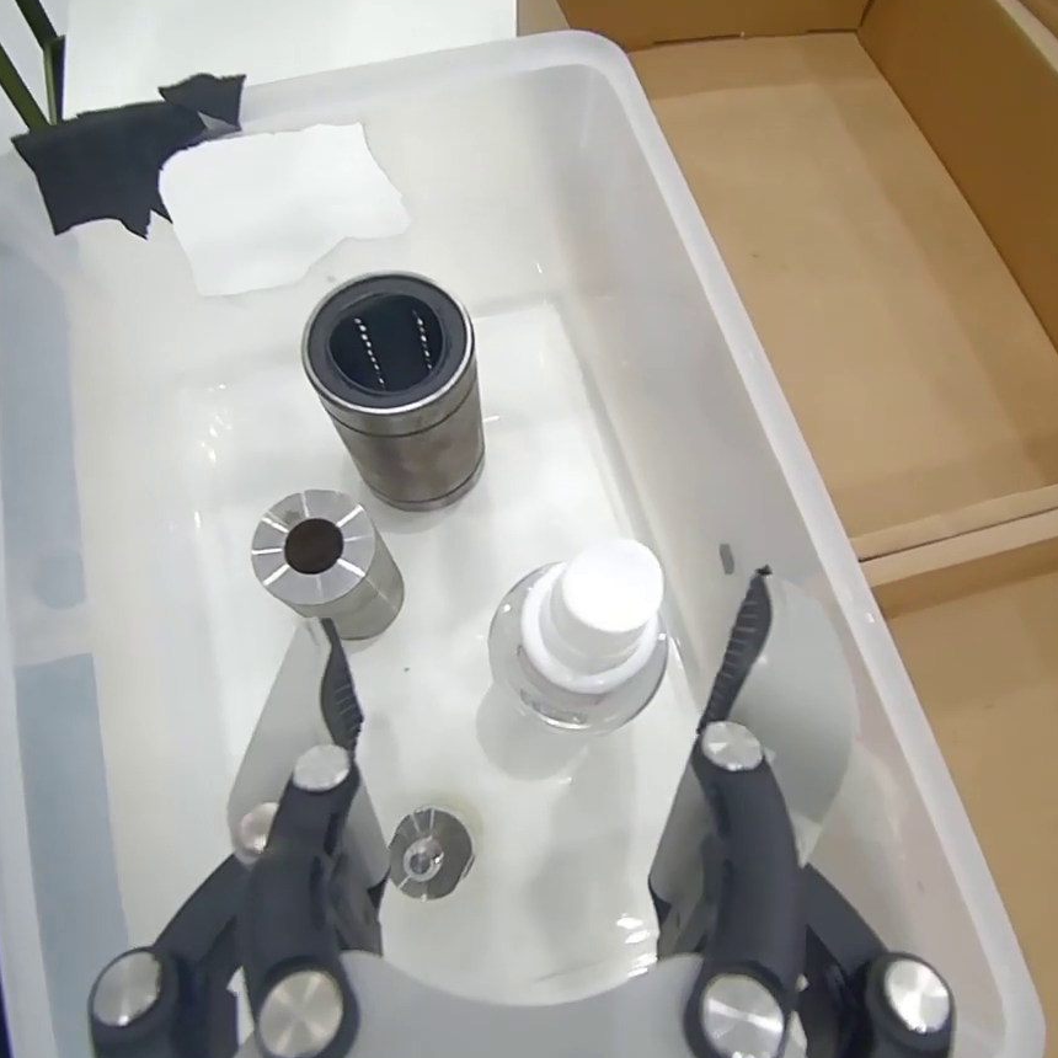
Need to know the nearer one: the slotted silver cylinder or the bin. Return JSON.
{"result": "bin"}

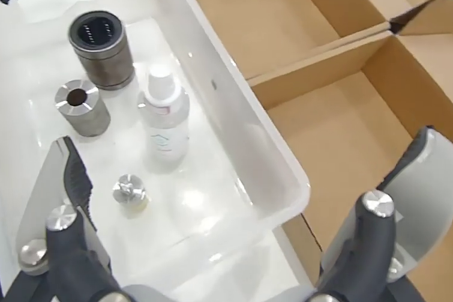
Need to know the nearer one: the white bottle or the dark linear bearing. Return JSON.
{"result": "white bottle"}

